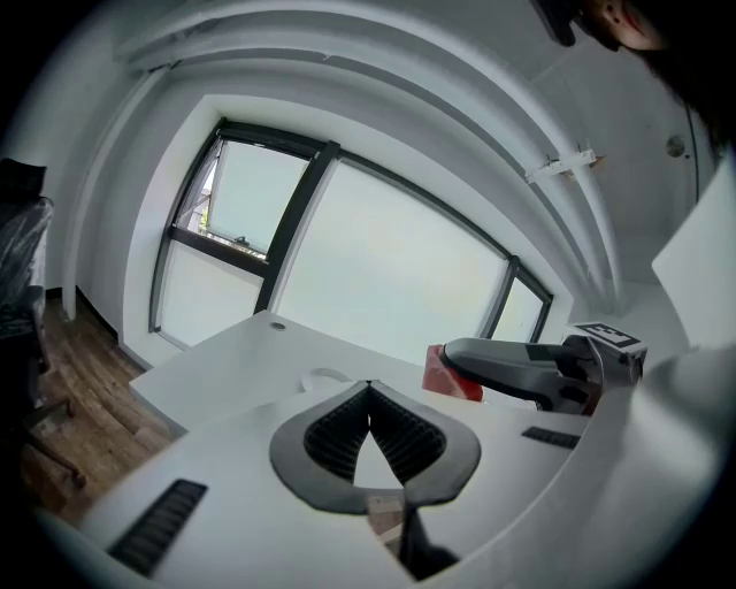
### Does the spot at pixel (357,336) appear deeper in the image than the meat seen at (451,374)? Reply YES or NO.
YES

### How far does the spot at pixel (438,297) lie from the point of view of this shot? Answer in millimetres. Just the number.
1171

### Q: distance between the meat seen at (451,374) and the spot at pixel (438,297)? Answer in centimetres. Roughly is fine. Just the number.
114

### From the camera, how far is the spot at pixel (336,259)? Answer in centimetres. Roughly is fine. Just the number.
103

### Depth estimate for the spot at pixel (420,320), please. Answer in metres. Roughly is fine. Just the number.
1.17

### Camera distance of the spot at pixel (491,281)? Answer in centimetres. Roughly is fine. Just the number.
123

